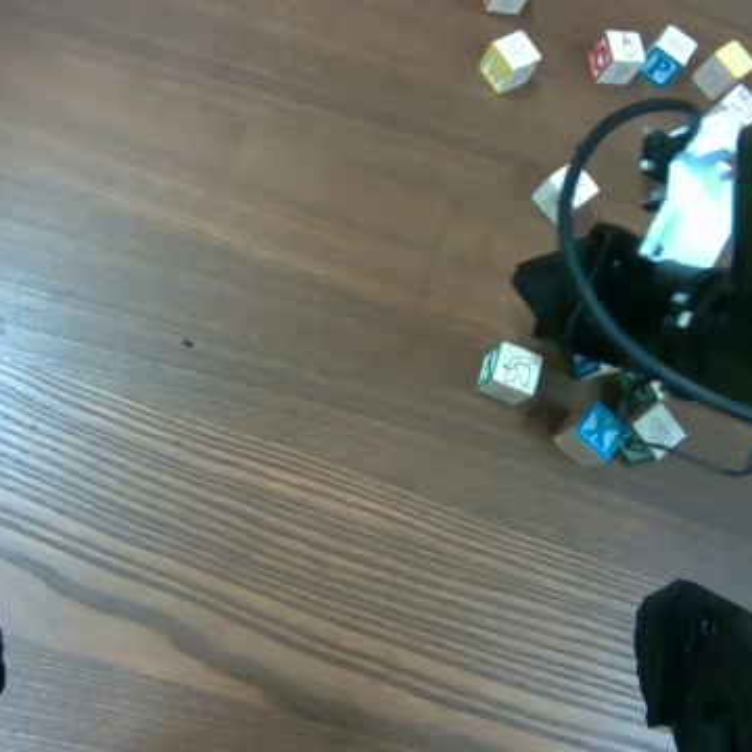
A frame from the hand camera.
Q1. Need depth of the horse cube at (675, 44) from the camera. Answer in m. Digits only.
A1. 0.557

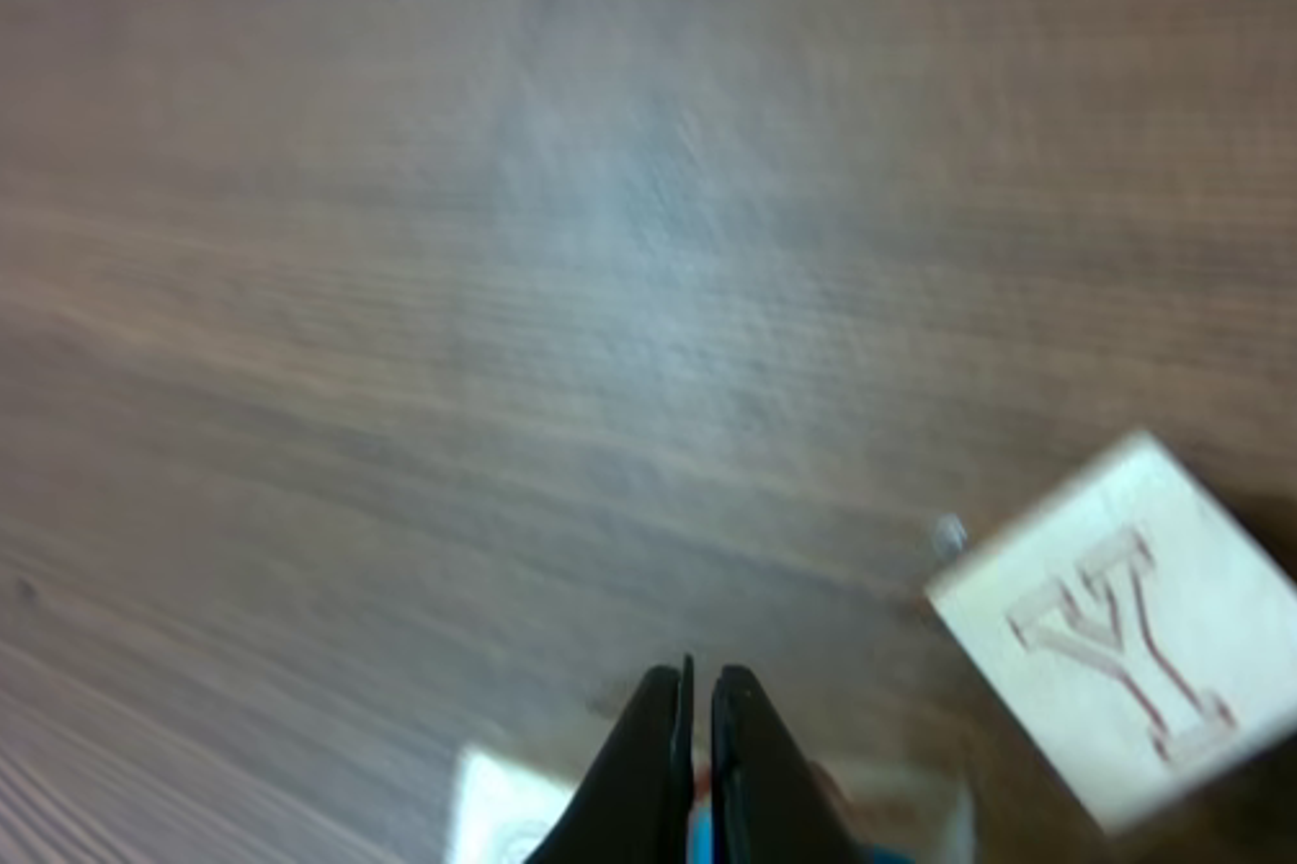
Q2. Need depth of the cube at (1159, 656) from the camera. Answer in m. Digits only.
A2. 0.086

